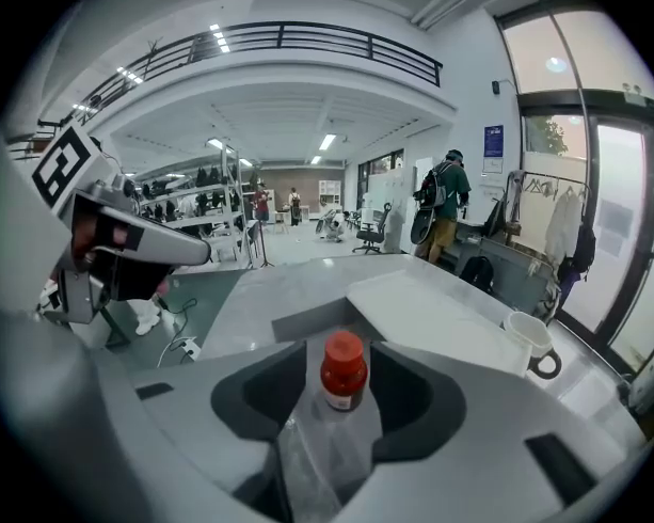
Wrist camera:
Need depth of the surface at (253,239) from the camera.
I'd estimate 2.91m.

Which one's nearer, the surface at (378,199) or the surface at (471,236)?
Looks like the surface at (471,236).

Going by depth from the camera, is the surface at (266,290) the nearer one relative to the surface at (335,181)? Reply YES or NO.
YES.

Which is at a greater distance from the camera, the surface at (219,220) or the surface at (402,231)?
I'd go with the surface at (402,231).

